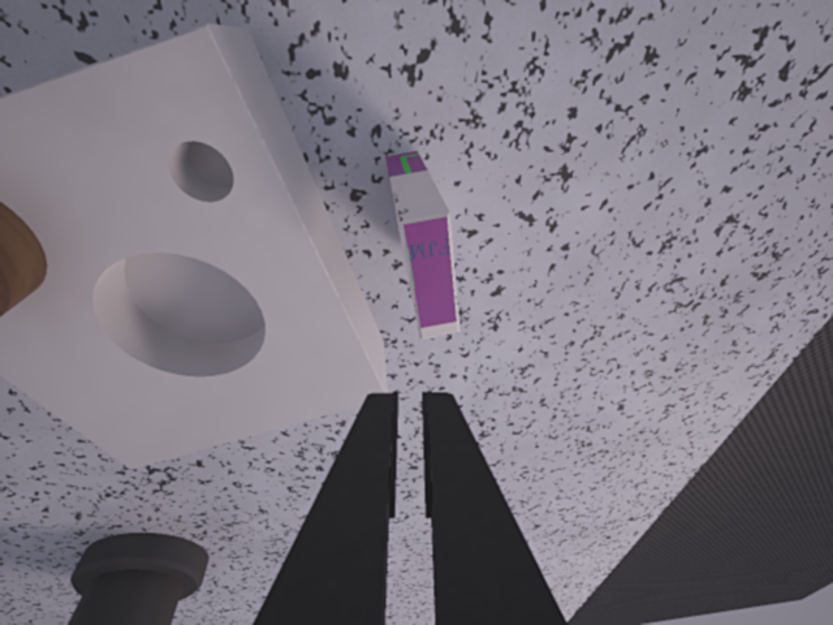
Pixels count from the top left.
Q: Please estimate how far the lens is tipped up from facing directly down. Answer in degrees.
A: 37
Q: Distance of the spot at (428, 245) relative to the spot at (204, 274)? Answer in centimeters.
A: 10
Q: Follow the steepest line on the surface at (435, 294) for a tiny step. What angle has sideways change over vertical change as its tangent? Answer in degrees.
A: 90
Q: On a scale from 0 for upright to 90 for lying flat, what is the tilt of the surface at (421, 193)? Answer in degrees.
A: 0
